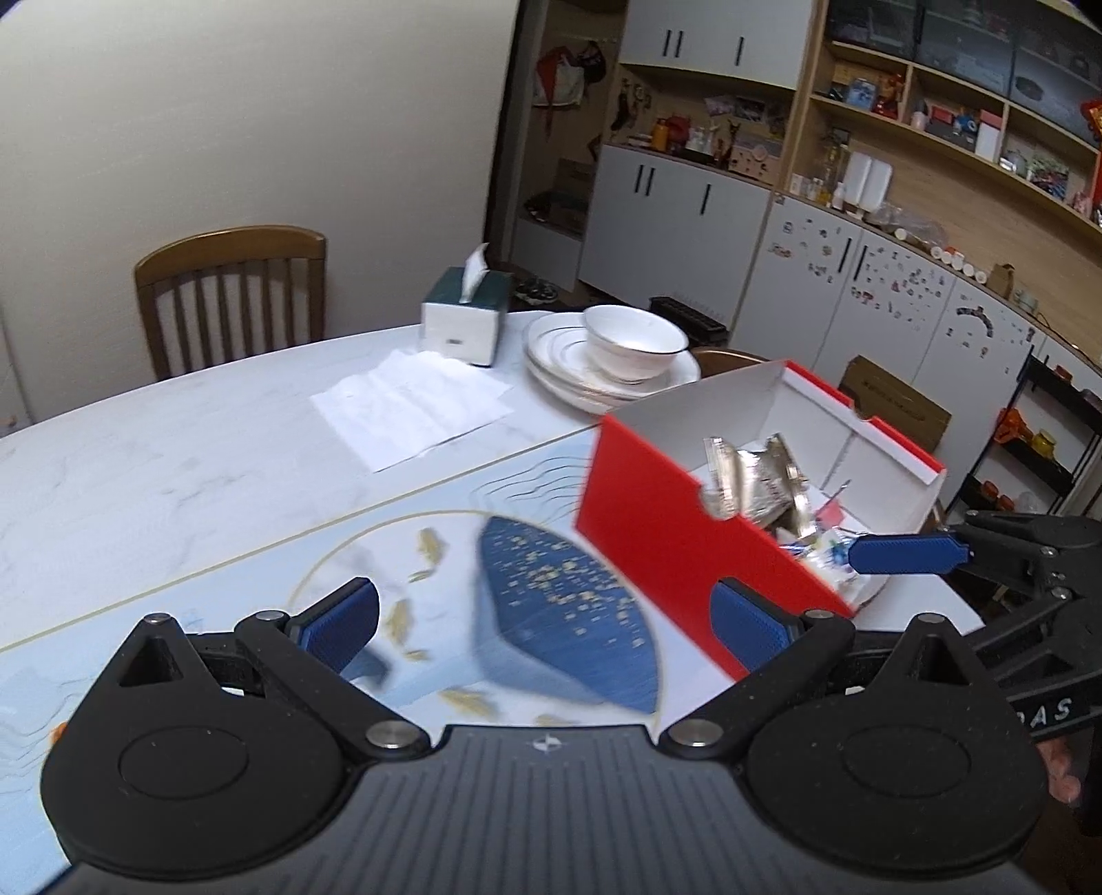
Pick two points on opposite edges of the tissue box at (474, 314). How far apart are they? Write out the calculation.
True size: about 9.2 cm
Edges: (424, 300), (503, 323)
Size in pixels = sqrt((503 - 424)^2 + (323 - 300)^2) = 82 px
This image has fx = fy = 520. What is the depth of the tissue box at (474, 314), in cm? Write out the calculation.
Distance = focal length * true size / size in pixels = 520 * 9.2 / 82 = 58.3 cm
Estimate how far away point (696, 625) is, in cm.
32.8
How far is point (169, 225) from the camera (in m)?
0.80
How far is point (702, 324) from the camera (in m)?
2.11
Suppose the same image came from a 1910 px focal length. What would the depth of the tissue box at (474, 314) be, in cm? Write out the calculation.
Distance = focal length * true size / size in pixels = 1910 * 9.2 / 82 = 214.3 cm
